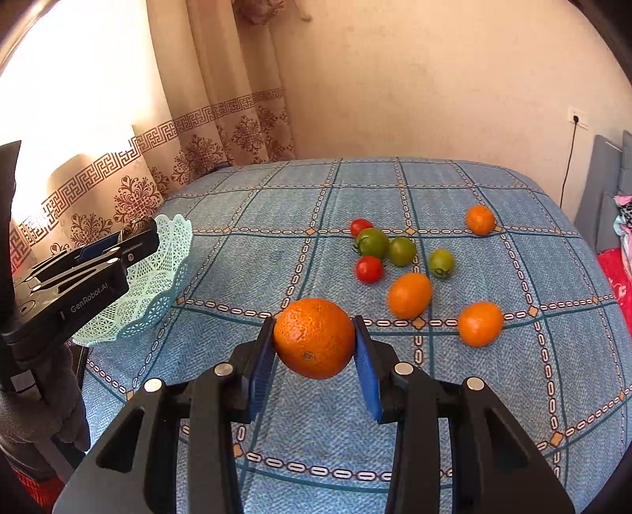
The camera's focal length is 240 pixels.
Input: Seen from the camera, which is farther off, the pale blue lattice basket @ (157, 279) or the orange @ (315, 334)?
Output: The pale blue lattice basket
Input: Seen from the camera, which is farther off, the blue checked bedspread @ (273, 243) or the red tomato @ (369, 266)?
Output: The blue checked bedspread
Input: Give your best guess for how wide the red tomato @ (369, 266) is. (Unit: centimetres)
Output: 2.5 cm
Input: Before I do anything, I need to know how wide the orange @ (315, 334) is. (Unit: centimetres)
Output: 3.5 cm
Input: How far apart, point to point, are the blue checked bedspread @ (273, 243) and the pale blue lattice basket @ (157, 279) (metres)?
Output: 0.168 m
